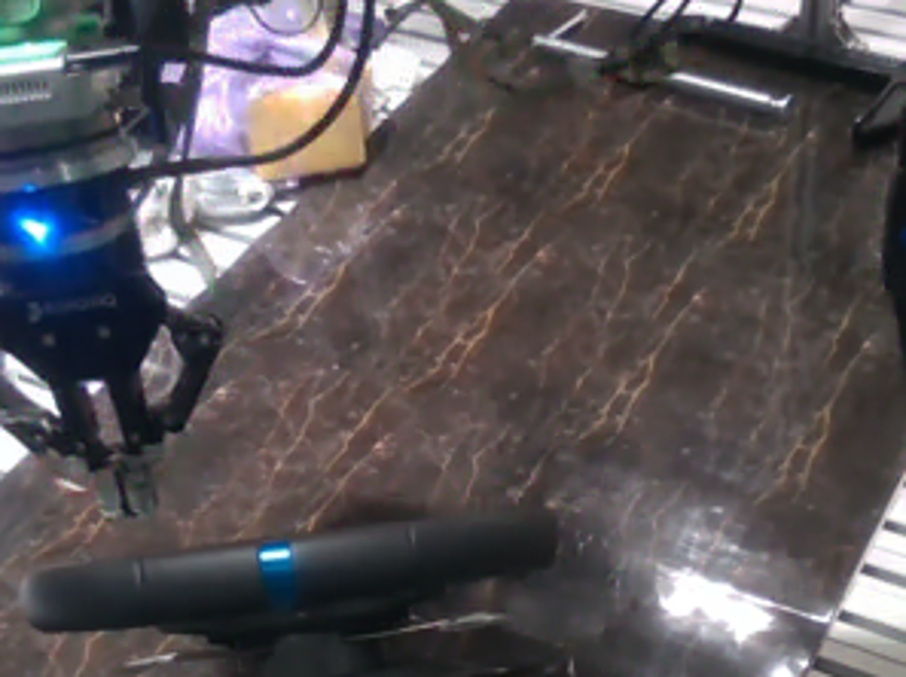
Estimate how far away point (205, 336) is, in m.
0.69
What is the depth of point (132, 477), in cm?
71.6
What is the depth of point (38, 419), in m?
0.71
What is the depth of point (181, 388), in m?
0.70
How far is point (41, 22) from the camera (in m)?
0.60
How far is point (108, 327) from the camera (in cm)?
67.3
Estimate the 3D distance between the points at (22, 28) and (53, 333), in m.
0.14
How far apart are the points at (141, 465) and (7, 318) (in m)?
0.10
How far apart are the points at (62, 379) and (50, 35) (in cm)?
16.0
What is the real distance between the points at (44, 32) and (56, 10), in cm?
1.7
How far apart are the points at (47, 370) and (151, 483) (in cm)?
7.8
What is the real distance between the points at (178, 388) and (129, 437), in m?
0.04
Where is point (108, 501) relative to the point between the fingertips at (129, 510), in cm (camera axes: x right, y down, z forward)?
-0.6, -0.4, -1.5
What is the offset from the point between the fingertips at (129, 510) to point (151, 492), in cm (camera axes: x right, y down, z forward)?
1.4, -0.9, -1.0
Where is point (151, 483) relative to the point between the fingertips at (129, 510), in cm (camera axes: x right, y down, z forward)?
1.5, -1.4, -1.2
